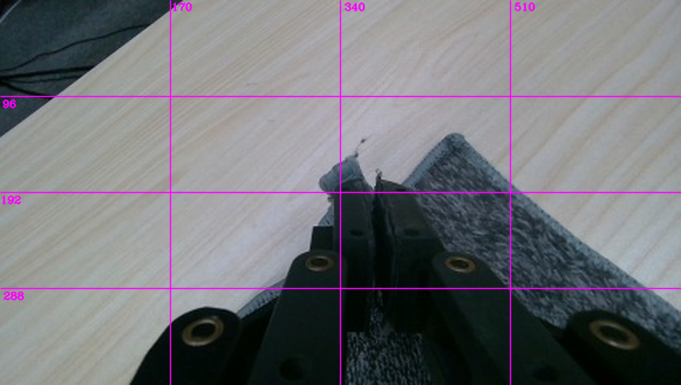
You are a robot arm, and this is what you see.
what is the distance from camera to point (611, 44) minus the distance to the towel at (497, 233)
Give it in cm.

3.2 centimeters.

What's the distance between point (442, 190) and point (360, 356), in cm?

8.1 centimeters.

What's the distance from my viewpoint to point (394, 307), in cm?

8.0 centimeters.

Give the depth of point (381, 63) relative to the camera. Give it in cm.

19.3 centimeters.

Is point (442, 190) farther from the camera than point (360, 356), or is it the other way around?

Point (442, 190).

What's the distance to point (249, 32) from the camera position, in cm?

21.7 centimeters.

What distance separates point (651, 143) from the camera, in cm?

15.5 centimeters.

